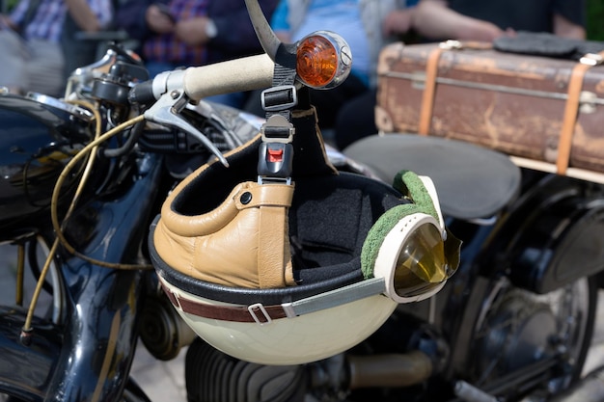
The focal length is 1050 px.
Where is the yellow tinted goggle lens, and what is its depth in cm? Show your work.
Position in the image: (421, 262)
Endpoints: (407, 296), (434, 226)
Size in the image = sqrt((434 - 407)^2 + (296 - 226)^2) = 75 px
Actual size ≈ 7.6 cm
Distance = focal length * actual size / size in the image = 1050 * 7.6 / 75 = 106.4 cm
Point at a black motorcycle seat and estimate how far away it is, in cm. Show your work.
Position in the image: (447, 170)
Endpoints: (354, 143), (516, 193)
Size in the image = sqrt((516 - 354)^2 + (193 - 143)^2) = 170 px
Actual size ≈ 25.2 cm
Distance = focal length * actual size / size in the image = 1050 * 25.2 / 170 = 155.6 cm
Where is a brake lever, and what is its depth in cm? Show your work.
Position in the image: (176, 120)
Endpoints: (157, 99), (228, 162)
Size in the image = sqrt((228 - 157)^2 + (162 - 99)^2) = 95 px
Actual size ≈ 10.1 cm
Distance = focal length * actual size / size in the image = 1050 * 10.1 / 95 = 111.6 cm
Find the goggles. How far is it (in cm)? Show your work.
Position in the image: (386, 261)
Endpoints: (186, 310), (450, 232)
Size in the image = sqrt((450 - 186)^2 + (310 - 232)^2) = 275 px
Actual size ≈ 27.3 cm
Distance = focal length * actual size / size in the image = 1050 * 27.3 / 275 = 104.2 cm
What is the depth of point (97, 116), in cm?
128.2
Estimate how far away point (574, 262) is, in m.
1.73
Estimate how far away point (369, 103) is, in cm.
202.5
